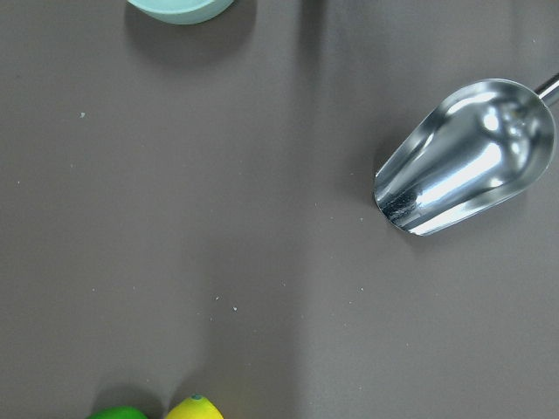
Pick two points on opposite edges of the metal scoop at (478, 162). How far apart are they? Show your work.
True size ~ 9.6 cm
Endpoints: (448, 97), (497, 202)
Size in the image = sqrt((497 - 448)**2 + (202 - 97)**2) = 116 px
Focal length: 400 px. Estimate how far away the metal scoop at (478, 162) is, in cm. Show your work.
Depth = focal length * true size / size in the image = 400 * 9.6 / 116 = 33.1 cm
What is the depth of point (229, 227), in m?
0.39
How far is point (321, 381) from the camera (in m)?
0.36
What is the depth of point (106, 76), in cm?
41.0
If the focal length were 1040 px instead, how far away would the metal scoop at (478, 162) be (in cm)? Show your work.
Depth = focal length * true size / size in the image = 1040 * 9.6 / 116 = 86.1 cm
